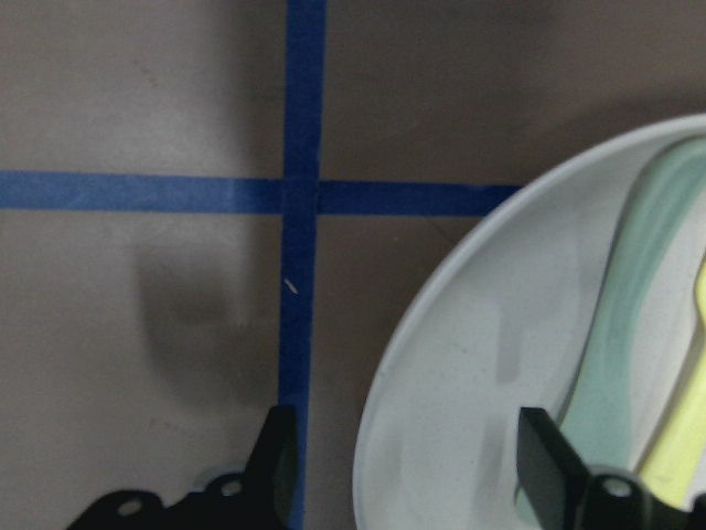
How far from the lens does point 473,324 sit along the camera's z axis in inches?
6.78

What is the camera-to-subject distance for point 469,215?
0.167 metres

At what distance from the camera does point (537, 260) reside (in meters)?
0.168

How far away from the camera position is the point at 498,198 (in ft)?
0.548

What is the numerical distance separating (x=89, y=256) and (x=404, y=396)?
108 millimetres

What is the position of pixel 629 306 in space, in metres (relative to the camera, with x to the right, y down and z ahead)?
(0.091, 0.014, 0.175)

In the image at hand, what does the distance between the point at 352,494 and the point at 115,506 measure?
0.383ft

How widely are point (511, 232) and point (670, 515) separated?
0.288ft

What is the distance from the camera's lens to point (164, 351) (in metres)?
0.164

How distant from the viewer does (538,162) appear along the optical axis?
16.6 centimetres

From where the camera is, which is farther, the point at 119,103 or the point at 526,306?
the point at 526,306

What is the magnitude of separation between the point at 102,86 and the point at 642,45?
159 millimetres

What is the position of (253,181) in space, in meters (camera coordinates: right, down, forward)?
(-0.032, -0.024, 0.151)

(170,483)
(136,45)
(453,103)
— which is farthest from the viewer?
(170,483)

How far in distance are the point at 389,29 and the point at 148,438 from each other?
0.150 m

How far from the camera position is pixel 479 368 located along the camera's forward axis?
7.03 inches

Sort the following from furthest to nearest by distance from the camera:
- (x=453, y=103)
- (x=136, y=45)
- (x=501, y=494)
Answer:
(x=501, y=494), (x=453, y=103), (x=136, y=45)

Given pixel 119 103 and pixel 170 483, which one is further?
pixel 170 483

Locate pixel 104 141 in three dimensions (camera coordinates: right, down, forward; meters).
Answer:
(-0.070, -0.033, 0.140)

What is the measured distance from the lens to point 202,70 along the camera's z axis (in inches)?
5.46

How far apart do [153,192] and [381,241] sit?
6.9 cm

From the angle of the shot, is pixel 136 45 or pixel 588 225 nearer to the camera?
pixel 136 45

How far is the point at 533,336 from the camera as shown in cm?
17.8
